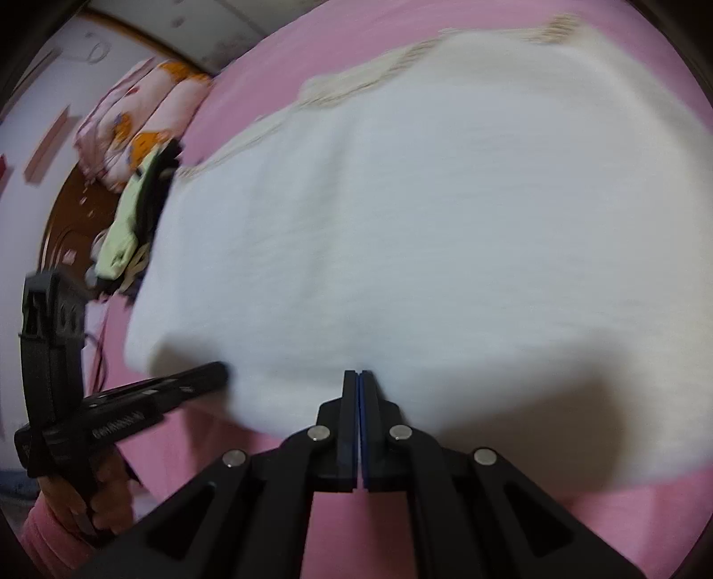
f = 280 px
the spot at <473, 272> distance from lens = 118 millimeters
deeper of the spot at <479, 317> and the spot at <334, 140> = the spot at <334, 140>
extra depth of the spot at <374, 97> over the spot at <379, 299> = 45 millimeters
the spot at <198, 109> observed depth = 869 millimeters
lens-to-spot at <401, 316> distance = 131 millimeters
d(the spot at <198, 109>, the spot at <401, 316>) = 1406 millimeters
